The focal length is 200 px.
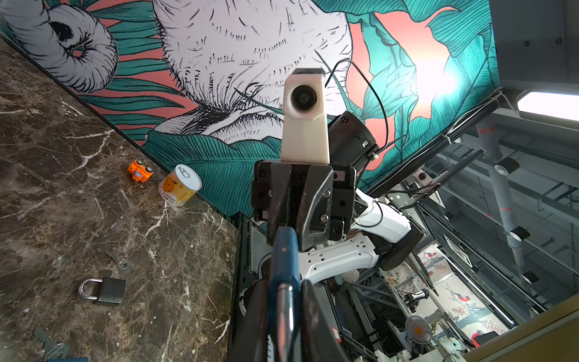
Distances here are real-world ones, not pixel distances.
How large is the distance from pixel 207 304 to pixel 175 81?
50.7cm

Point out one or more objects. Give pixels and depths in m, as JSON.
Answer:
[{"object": "blue padlock", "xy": [285, 260], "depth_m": 0.089}, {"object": "orange toy car", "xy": [139, 169], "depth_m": 0.440}]

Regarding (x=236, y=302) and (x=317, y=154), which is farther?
(x=236, y=302)

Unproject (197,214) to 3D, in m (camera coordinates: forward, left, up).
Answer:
(0.543, 0.228, -0.100)

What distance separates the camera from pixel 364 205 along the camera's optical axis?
34.7 centimetres

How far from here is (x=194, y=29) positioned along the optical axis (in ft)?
1.63

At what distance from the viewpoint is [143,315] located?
0.994 feet

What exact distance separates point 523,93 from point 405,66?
35.7 cm

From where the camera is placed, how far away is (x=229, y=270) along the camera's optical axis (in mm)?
511

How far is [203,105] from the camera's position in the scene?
1.871 feet

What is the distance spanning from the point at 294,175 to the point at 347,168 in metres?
0.05

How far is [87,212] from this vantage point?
1.078ft

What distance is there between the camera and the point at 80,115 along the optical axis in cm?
43.3

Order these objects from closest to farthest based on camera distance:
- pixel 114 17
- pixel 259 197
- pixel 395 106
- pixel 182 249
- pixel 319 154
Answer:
pixel 319 154, pixel 259 197, pixel 182 249, pixel 114 17, pixel 395 106

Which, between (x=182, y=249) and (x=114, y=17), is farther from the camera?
(x=114, y=17)

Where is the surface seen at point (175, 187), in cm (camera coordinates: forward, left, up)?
(47.0, 25.1, -2.8)

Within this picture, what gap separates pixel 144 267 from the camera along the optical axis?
1.142ft

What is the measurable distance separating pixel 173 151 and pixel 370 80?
619 mm
